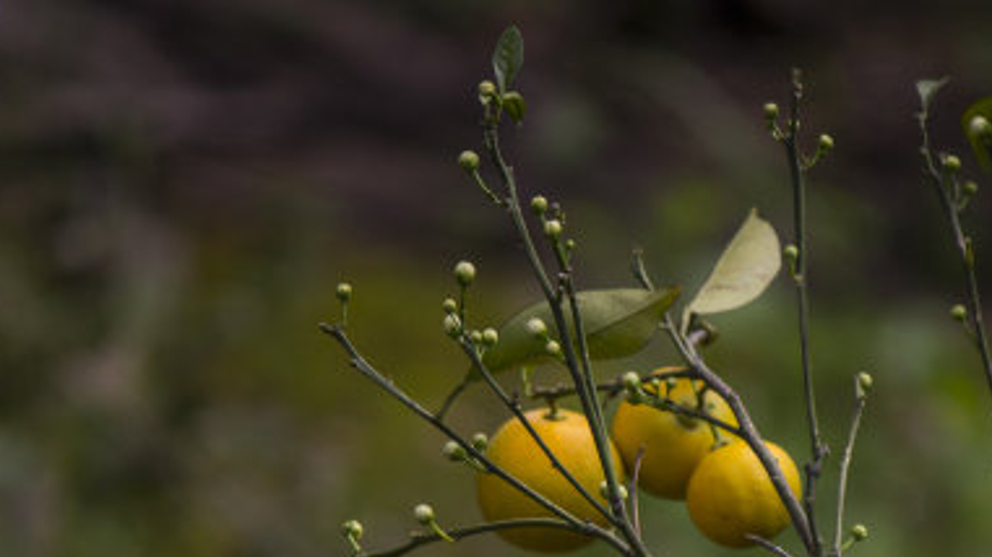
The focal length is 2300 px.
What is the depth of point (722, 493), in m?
0.804
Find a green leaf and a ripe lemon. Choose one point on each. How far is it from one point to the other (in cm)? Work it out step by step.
Green leaf: at (597, 324), depth ≈ 76.0 cm
Ripe lemon: at (545, 477), depth ≈ 80.1 cm
Gap across the image ≈ 5.3 cm
Depth gap = 80.1 − 76.0 = 4.1 cm
Distance = √(gap across the image² + depth gap²) = √(5.3² + 4.1²) = 6.7 cm
